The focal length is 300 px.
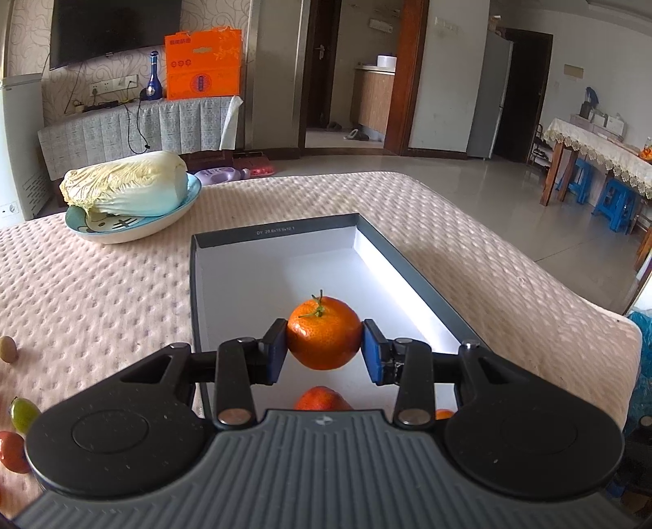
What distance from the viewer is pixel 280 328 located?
5.16 inches

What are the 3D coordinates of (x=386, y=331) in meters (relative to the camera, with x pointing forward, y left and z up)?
(0.237, -0.050, -0.062)

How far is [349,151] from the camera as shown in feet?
8.256

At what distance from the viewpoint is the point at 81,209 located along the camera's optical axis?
32.5 centimetres

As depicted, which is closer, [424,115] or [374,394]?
[374,394]

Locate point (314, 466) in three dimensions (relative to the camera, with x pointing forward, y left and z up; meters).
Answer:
(0.046, 0.002, -0.039)

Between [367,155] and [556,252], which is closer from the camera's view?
[556,252]

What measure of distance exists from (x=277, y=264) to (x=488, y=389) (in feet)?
0.813

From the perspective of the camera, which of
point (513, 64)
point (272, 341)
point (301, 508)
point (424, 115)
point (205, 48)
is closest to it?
point (301, 508)

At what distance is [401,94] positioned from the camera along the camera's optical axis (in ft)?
7.631

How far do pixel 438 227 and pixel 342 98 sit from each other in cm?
335.3

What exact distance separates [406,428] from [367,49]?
384.0 centimetres

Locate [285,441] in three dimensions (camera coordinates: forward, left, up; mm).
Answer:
(52, 8, -37)

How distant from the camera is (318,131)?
308.4 centimetres

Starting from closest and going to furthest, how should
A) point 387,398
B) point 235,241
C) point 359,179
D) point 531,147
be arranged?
point 387,398, point 235,241, point 359,179, point 531,147

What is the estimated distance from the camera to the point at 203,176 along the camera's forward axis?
150.3 cm

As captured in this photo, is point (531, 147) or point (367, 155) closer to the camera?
point (367, 155)

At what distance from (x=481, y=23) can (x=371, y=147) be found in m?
1.778

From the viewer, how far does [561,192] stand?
223.3cm

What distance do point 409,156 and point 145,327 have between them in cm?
275.1

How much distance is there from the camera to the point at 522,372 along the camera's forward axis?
6.9 cm

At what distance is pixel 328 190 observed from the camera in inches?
18.86

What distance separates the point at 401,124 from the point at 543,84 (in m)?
2.563
